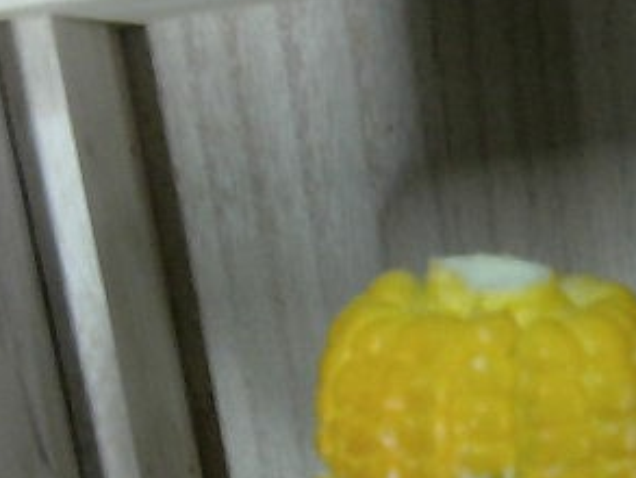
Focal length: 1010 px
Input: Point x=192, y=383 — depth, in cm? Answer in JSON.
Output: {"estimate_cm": 19.6}
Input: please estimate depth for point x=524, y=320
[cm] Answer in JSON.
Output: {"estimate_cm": 12.0}
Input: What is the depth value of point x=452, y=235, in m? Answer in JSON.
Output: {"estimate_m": 0.192}
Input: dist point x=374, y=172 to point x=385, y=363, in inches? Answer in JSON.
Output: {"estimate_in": 3.0}
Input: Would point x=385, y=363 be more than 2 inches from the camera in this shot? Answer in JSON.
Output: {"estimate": true}
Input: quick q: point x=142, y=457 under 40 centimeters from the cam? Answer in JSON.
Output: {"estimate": true}
